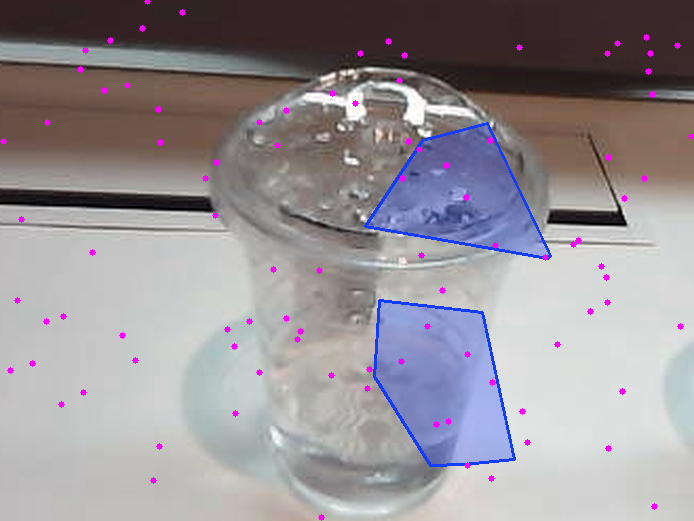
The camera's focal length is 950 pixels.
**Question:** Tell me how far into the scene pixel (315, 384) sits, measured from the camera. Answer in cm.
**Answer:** 29

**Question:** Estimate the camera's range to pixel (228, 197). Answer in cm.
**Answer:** 27

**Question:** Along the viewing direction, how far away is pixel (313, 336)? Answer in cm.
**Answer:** 28

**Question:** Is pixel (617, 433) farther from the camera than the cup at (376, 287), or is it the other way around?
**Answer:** pixel (617, 433)

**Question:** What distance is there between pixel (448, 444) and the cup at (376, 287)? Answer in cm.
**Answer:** 9

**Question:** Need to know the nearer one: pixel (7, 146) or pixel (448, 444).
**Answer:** pixel (448, 444)

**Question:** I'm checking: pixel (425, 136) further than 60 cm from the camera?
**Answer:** no

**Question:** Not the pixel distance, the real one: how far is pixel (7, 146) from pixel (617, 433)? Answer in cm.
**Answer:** 33

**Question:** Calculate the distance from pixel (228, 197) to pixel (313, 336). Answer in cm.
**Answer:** 5

